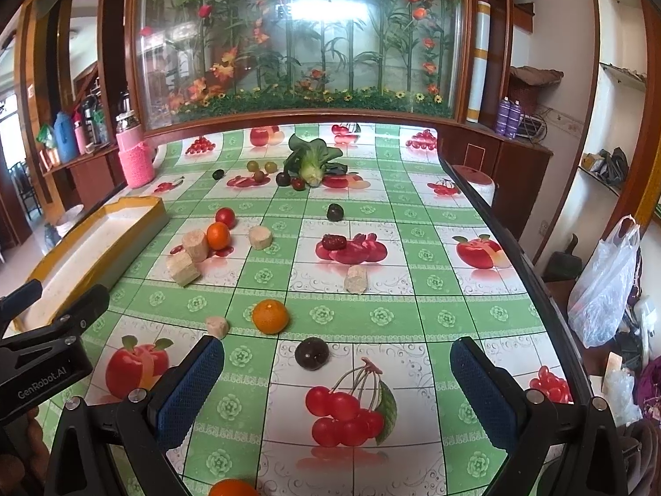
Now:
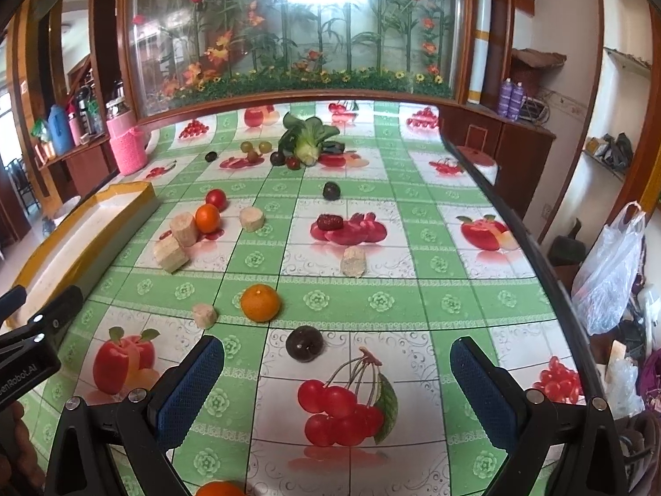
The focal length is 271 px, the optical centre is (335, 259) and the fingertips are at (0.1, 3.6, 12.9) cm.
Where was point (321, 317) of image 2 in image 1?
[326, 330]
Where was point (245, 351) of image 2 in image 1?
[257, 360]
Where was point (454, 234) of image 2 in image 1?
[450, 253]
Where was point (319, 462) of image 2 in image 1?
[325, 461]
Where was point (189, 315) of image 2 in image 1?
[202, 326]
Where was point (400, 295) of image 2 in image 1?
[399, 311]
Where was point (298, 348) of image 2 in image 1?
[307, 357]
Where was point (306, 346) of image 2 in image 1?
[314, 355]
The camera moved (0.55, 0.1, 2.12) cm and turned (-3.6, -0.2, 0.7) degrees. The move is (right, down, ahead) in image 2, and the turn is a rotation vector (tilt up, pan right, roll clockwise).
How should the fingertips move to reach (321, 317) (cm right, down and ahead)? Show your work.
Same point in image 1: (326, 330)
Lens distortion: small
With the camera's turn undone = (326, 330) rotated by (3.6, 0.2, -0.7) degrees = (328, 312)
Shift in x = 328 − 321 = 7 px, too small to triangulate
Depth ≈ 22.4 cm
Right of the camera = (x − centre x) × depth ÷ focal length = (321 − 335) × 22.4 ÷ 271 = -1.2 cm
Down from the camera = (y − centre y) × depth ÷ focal length = (317 − 259) × 22.4 ÷ 271 = 4.8 cm
Offset = (right, down, depth) − fingertips = (-1.2, 4.8, 22.4) − (0.1, 3.6, 12.9) = (-1.3, 1.2, 9.5) cm
Between the fingers? no
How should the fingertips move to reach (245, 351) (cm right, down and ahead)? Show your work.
Same point in image 1: (257, 360)
Lens distortion: small
With the camera's turn undone = (257, 360) rotated by (3.6, 0.2, -0.7) degrees = (261, 342)
Shift in x = 261 − 245 = 16 px
Pixels from centre = 261 − 335 = -74 px
Depth = (focal length × move right − pixels from centre × move ahead) ÷ shift = (271 × 0.55 − (-74) × 2.12) ÷ 16 = (149.05 − (-156.88)) ÷ 16 = 305.93 ÷ 16 = 19.1 cm
Right of the camera ≈ -6.9 cm
Down from the camera ≈ 7.1 cm
Offset = (right, down, depth) − fingertips = (-6.9, 7.1, 19.1) − (0.1, 3.6, 12.9) = (-7.0, 3.5, 6.2) cm
Between the fingers? no
